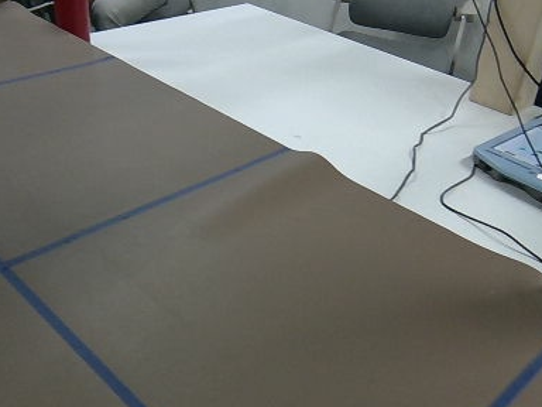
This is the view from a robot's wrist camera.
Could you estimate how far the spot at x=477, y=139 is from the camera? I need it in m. Approximately 1.175 m.
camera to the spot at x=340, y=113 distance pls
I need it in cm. Approximately 121.8 cm.
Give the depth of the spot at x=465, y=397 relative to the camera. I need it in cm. Close to 52.1 cm.
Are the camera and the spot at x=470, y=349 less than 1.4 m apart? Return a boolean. True
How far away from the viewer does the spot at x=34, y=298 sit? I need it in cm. I'd estimate 57.2 cm.
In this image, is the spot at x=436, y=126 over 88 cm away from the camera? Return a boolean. True
